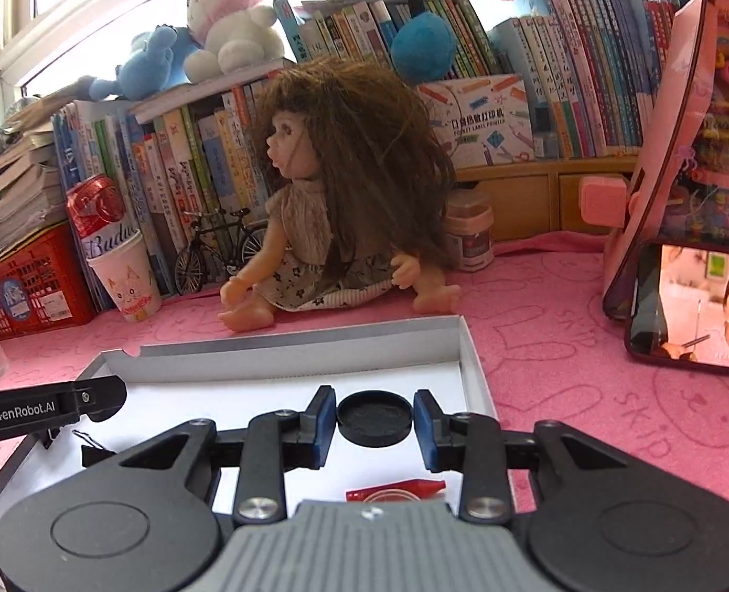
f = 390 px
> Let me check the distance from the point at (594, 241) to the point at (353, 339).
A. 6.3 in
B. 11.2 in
B
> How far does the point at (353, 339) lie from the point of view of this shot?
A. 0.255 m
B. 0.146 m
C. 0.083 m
A
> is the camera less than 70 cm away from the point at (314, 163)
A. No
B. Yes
B
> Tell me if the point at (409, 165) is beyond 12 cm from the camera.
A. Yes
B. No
A
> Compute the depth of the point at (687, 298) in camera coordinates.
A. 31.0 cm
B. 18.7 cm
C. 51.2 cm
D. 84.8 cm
B
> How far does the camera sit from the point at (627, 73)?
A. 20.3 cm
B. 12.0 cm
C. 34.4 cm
C
